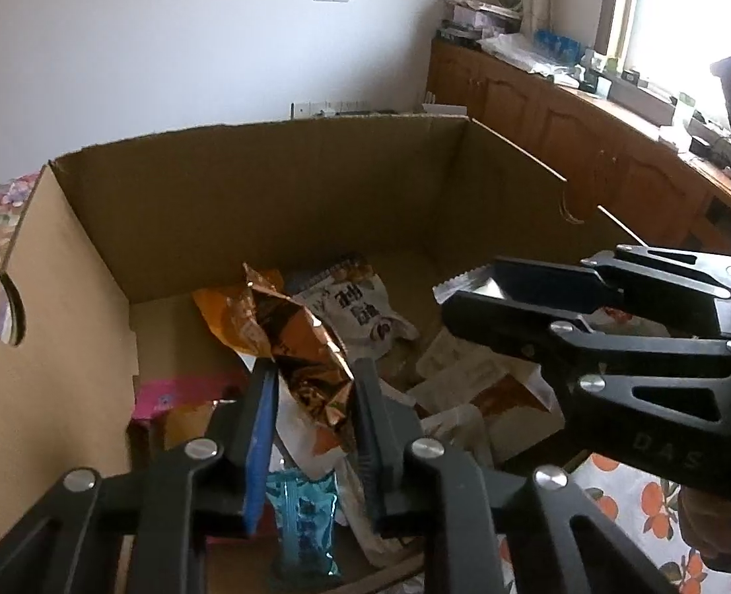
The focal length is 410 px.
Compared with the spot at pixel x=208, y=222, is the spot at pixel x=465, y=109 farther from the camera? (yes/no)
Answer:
Yes.
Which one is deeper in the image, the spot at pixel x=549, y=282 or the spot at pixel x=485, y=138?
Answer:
The spot at pixel x=485, y=138.
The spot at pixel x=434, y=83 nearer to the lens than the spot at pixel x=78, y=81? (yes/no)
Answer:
No.
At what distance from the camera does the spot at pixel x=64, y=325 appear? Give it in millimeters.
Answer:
About 150 millimeters.
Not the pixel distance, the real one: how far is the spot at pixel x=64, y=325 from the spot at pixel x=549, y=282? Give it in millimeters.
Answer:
About 215 millimeters.
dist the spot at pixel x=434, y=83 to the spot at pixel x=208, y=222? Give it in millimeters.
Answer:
About 2047 millimeters.
